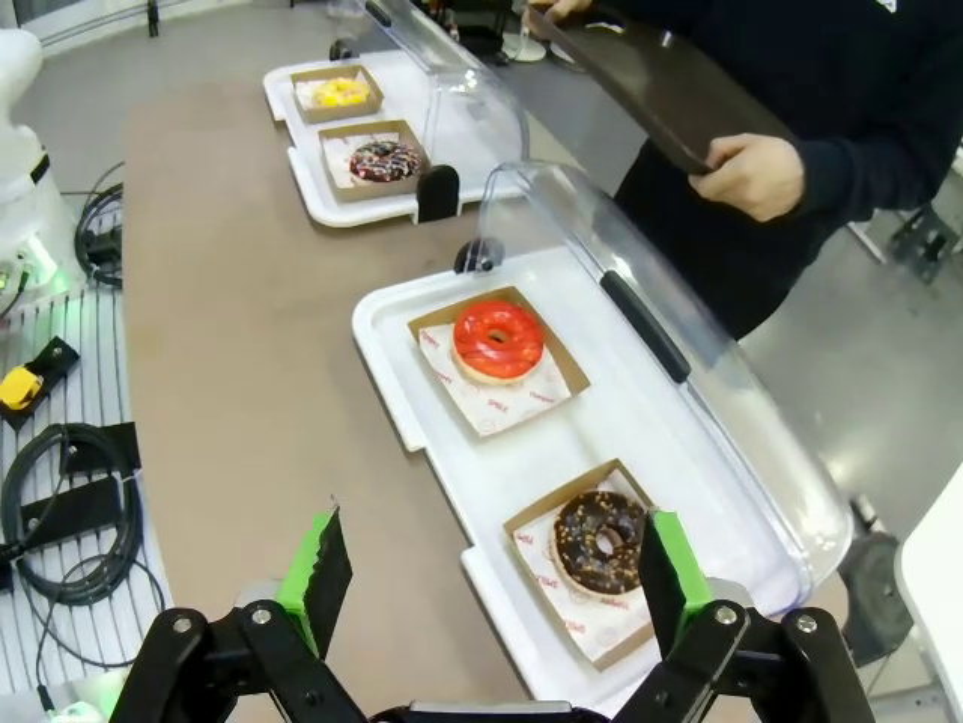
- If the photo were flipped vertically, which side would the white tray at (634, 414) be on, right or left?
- Right.
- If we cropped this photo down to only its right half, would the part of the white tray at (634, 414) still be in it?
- Yes.
